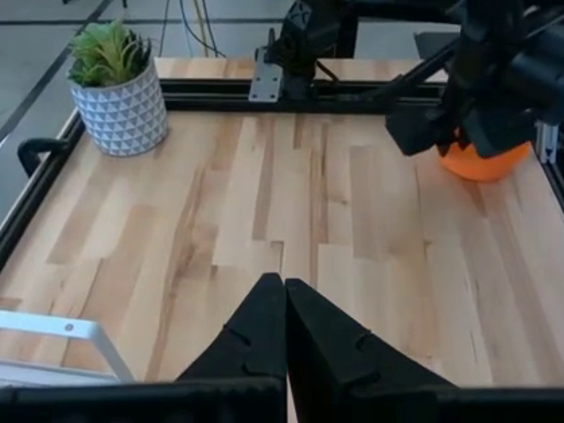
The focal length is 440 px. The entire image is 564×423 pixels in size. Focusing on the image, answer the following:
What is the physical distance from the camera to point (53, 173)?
648mm

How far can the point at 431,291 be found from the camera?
20.25 inches

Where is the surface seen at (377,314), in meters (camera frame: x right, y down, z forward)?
(0.106, 0.115, 0.495)

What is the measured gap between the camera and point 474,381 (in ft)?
1.457

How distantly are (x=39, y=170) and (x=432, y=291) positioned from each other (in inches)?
22.93

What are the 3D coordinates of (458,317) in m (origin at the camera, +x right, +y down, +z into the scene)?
(0.193, 0.117, 0.493)

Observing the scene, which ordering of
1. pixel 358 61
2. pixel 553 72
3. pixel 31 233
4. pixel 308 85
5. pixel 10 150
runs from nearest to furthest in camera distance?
pixel 553 72 < pixel 31 233 < pixel 308 85 < pixel 358 61 < pixel 10 150

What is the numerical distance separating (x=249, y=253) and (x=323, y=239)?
97 mm

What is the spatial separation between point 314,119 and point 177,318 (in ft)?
1.351

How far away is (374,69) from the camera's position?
2.728 ft

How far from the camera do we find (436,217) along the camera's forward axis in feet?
1.941

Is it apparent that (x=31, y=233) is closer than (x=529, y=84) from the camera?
No

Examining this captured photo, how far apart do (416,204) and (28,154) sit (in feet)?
1.933

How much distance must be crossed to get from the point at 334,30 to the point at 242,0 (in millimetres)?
2836

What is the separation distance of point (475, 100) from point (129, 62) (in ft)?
1.519

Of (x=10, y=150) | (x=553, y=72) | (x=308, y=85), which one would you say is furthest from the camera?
(x=10, y=150)

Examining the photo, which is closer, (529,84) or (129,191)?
(529,84)

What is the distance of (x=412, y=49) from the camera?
95.84 inches

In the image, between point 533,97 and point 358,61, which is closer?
point 533,97

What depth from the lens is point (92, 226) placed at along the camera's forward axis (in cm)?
58.3

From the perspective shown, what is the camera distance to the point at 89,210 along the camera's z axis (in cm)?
60.3

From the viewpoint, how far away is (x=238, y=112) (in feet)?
2.478

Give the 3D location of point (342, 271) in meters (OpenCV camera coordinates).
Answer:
(0.072, 0.073, 0.533)
